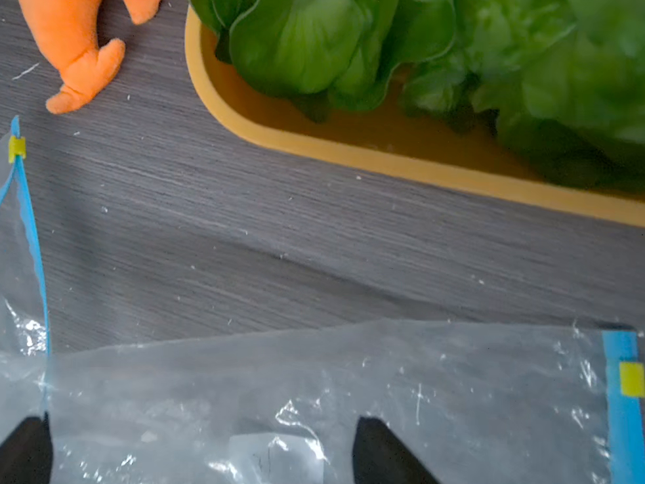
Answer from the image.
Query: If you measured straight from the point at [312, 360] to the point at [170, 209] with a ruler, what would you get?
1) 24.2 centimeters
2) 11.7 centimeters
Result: 2) 11.7 centimeters
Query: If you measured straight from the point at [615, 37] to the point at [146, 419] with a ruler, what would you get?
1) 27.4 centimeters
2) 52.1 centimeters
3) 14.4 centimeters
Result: 1) 27.4 centimeters
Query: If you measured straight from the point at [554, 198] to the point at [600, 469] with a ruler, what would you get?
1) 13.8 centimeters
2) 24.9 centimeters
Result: 1) 13.8 centimeters
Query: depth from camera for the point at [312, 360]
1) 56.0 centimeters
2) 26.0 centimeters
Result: 2) 26.0 centimeters
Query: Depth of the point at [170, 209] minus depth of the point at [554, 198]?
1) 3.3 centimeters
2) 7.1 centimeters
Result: 2) 7.1 centimeters
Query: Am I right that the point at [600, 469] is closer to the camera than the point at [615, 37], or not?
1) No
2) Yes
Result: 1) No
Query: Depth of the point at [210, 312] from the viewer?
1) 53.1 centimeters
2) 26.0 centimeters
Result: 2) 26.0 centimeters
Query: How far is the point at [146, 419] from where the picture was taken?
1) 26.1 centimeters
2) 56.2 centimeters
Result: 1) 26.1 centimeters
